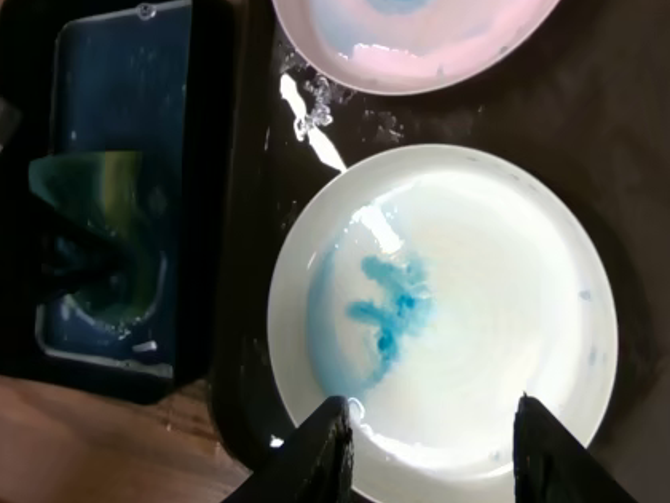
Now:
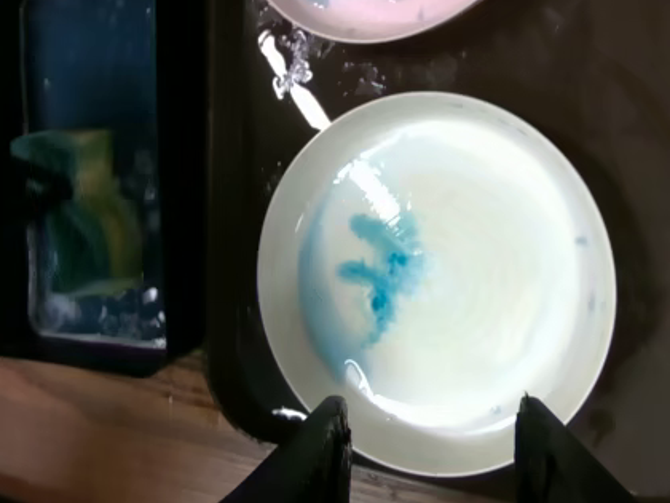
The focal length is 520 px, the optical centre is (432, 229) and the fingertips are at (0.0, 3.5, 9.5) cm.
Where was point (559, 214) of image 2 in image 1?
[565, 268]
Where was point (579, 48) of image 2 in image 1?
[590, 112]
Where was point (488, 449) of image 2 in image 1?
[487, 495]
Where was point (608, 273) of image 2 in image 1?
[610, 328]
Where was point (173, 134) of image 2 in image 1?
[196, 168]
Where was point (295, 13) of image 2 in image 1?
[320, 60]
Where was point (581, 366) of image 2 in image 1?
[581, 416]
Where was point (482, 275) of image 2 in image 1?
[487, 322]
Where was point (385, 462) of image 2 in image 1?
out of view
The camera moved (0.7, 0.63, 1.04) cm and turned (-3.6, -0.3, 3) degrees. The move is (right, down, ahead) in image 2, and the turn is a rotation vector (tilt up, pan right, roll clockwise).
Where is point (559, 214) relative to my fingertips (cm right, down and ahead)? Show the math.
In image 1: (565, 268)
Lens distortion: small
Without the rotation = (565, 268) rotated by (3.6, 0.3, -3) degrees = (569, 228)
Parallax in y = 228 − 214 = 14 px
Pixels from centre = 228 − 229 = -1 px
Depth = (focal length × move down − pixels from centre × move ahead) / parallax = (520 × 0.63 − (-1) × 1.04) / 14 = (327.6 − (-1.04)) / 14 = 328.64 / 14 = 23.5 cm
Right of the camera = (x − centre x) × depth / focal length = (559 − 432) × 23.5 / 520 = 5.7 cm
Down from the camera = (y − centre y) × depth / focal length = (214 − 229) × 23.5 / 520 = -0.7 cm
From the fingertips = (right, down, depth) − fingertips = (5.7, -0.7, 23.5) − (0.0, 3.5, 9.5) = (5.7, -4.2, 14.0) cm
If I closed now, would that point be between the fingertips? no
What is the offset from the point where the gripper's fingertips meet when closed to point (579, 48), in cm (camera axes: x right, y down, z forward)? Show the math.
In image 1: (590, 112)
Lens distortion: small
Without the rotation = (590, 112) rotated by (3.6, 0.3, -3) degrees = (588, 69)
Parallax in y = 69 − 48 = 21 px
Pixels from centre = 69 − 229 = -160 px
Depth = (focal length × move down − pixels from centre × move ahead) / parallax = (520 × 0.63 − (-160) × 1.04) / 21 = (327.6 − (-166.4)) / 21 = 494 / 21 = 23.5 cm
Right of the camera = (x − centre x) × depth / focal length = (579 − 432) × 23.5 / 520 = 6.6 cm
Down from the camera = (y − centre y) × depth / focal length = (48 − 229) × 23.5 / 520 = -8.2 cm
From the fingertips = (right, down, depth) − fingertips = (6.6, -8.2, 23.5) − (0.0, 3.5, 9.5) = (6.6, -11.7, 14.0) cm
If I closed now, would that point be between the fingertips? no
